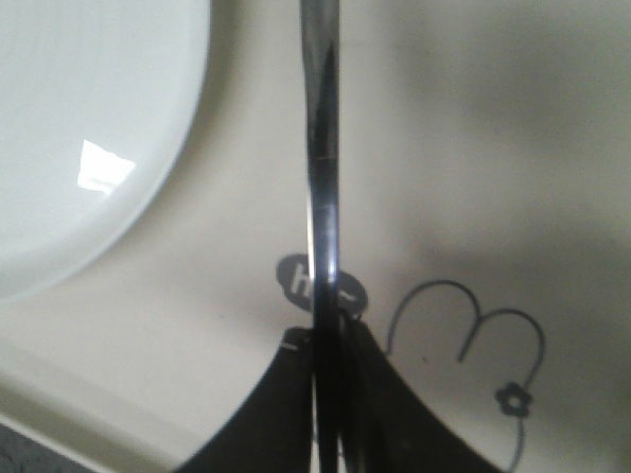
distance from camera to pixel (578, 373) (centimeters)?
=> 17.0 cm
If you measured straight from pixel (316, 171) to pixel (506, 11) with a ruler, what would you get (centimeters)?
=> 10.1 cm
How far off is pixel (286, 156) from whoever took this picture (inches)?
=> 6.7 in
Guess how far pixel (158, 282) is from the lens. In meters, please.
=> 0.180 m
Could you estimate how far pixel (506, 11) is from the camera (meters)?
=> 0.159 m
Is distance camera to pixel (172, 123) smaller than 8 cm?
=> Nope
